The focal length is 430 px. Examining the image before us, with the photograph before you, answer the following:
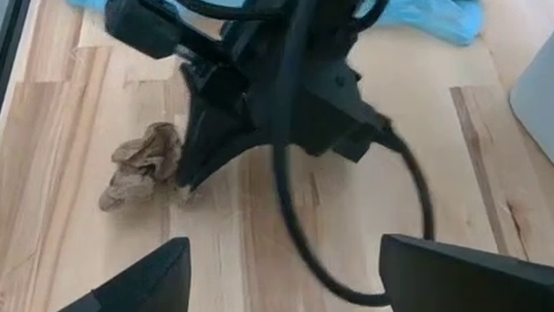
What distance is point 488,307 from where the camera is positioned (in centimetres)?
7.1

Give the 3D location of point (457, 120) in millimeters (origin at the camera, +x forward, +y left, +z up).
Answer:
(349, -141, 27)

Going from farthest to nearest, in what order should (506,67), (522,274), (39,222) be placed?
(506,67) > (39,222) > (522,274)

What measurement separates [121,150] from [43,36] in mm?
167

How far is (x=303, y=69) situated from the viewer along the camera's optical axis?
0.215 m

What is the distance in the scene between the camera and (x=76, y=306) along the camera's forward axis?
0.068 m

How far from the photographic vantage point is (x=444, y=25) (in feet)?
1.278

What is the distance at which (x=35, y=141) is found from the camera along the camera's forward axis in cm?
31.9

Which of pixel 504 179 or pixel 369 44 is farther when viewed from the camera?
pixel 369 44

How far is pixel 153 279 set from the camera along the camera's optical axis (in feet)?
0.257

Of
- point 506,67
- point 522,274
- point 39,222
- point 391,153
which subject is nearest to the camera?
point 522,274

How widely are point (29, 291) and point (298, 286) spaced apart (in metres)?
0.176

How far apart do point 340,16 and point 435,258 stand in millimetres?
166

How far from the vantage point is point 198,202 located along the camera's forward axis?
303mm

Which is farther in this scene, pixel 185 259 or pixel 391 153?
pixel 391 153

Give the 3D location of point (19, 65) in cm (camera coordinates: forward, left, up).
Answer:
(35.3, 22.0, 7.7)

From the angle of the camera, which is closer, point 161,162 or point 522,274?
point 522,274

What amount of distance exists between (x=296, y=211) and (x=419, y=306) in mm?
217

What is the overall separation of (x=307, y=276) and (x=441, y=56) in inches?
8.90

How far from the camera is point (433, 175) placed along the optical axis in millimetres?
323

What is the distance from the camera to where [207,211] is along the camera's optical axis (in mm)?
300

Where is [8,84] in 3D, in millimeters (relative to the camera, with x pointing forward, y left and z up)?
(343, 224, 60)
